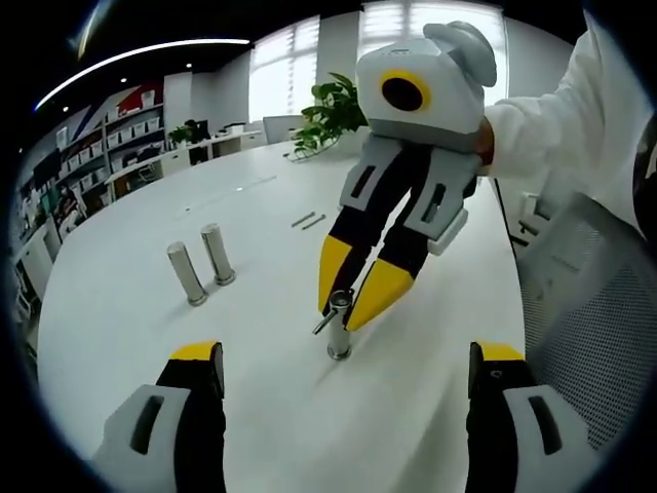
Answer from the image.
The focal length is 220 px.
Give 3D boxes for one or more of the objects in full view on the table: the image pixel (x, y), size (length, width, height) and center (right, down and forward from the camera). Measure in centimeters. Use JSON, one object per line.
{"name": "silver metal cylinder", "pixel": [339, 346], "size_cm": [1.6, 1.2, 6.3], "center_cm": [0.8, 5.7, 14.0]}

